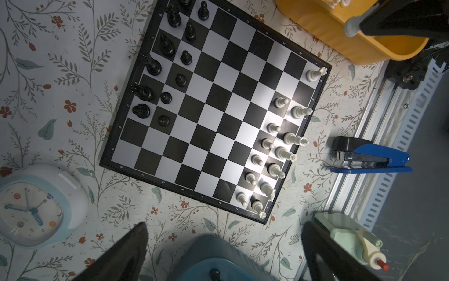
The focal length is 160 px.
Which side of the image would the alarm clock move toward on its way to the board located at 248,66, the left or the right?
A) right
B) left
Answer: A
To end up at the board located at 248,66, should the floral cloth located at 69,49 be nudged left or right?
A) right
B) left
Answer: A
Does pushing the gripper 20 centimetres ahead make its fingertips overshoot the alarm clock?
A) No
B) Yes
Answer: B
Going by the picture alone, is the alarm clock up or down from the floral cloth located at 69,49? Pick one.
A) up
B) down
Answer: B
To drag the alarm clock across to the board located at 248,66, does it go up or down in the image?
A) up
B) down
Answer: A
